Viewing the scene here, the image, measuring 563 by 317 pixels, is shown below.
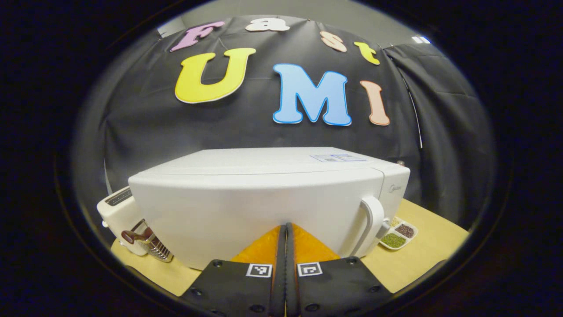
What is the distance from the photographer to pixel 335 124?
0.57m

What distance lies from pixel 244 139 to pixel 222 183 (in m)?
0.40

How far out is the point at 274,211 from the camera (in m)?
0.14

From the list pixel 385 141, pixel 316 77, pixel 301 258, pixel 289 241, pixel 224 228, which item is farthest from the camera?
pixel 385 141

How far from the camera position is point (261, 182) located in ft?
0.43

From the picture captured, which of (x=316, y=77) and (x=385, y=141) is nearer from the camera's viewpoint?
(x=316, y=77)

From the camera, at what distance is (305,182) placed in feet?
0.44

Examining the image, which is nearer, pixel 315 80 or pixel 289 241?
pixel 289 241

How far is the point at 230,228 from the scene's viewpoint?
0.13 metres

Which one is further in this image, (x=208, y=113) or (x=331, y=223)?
(x=208, y=113)

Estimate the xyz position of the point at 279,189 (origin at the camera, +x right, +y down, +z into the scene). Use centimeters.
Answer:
(-0.2, 3.0, 13.0)

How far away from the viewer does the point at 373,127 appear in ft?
1.99

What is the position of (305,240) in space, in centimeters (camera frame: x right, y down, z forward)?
(2.1, 8.0, 10.6)

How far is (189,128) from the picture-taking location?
429mm

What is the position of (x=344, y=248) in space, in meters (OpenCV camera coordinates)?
(0.103, 0.165, 0.173)

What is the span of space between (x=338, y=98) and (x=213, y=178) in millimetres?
645

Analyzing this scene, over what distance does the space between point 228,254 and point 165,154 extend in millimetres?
495

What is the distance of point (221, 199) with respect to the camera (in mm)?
124

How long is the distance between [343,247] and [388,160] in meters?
0.70

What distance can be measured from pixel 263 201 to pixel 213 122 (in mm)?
445

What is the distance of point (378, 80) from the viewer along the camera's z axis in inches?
24.16

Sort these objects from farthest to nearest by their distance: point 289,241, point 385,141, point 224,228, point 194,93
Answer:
point 385,141, point 194,93, point 224,228, point 289,241

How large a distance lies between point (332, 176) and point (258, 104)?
456 millimetres
